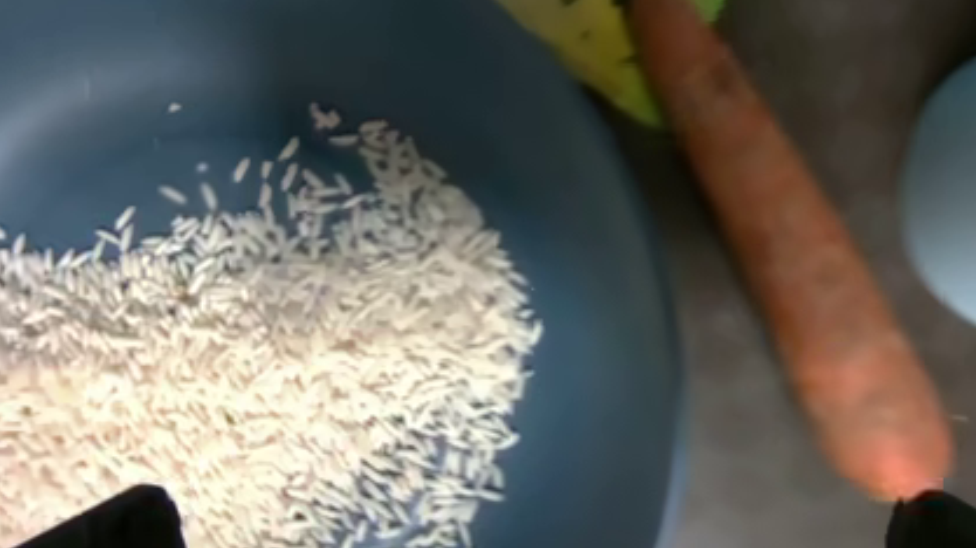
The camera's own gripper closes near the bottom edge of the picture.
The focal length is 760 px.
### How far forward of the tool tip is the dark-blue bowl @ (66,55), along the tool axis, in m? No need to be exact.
0.10 m

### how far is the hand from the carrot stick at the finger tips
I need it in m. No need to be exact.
0.10 m

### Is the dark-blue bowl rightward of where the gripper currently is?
no

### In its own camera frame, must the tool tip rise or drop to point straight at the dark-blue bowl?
up

